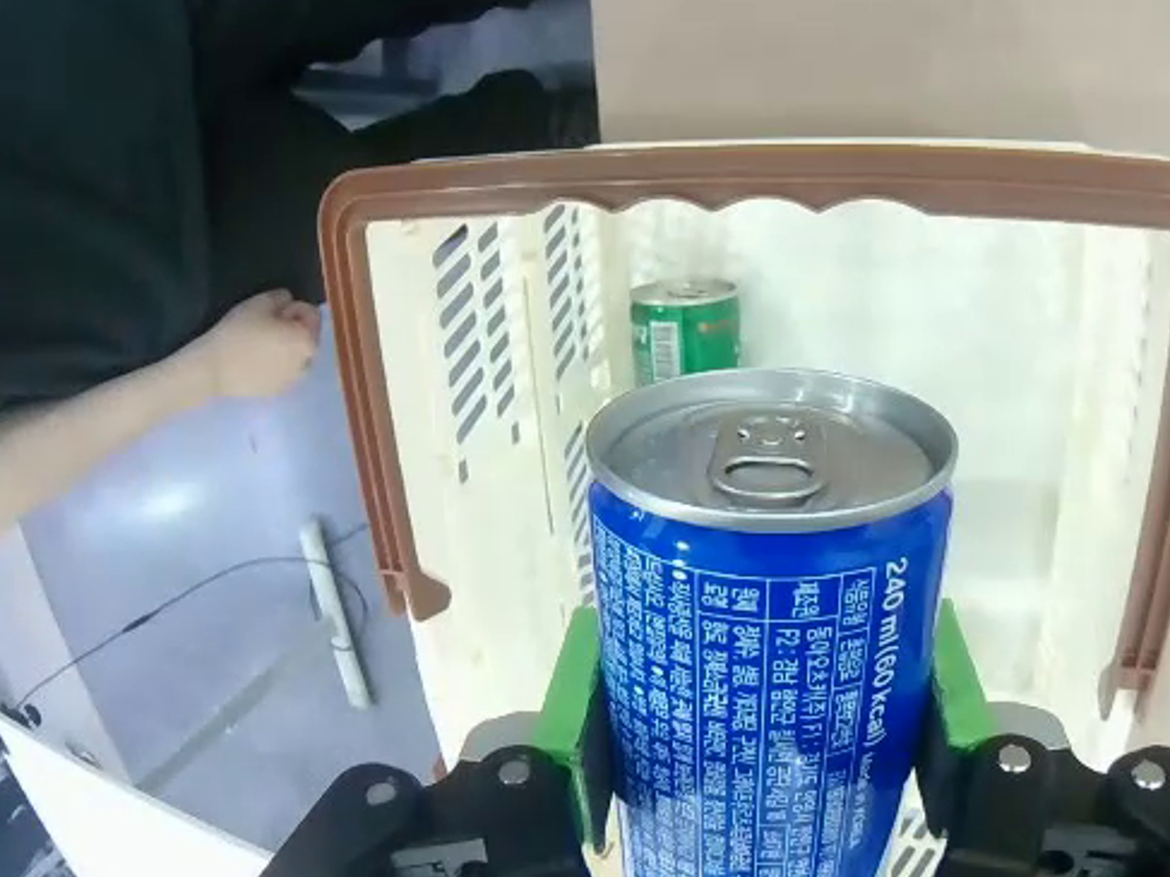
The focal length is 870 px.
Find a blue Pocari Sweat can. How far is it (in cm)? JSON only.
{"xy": [769, 503], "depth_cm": 10.7}
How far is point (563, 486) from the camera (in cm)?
40.3
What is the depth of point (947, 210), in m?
0.19
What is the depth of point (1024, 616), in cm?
43.6
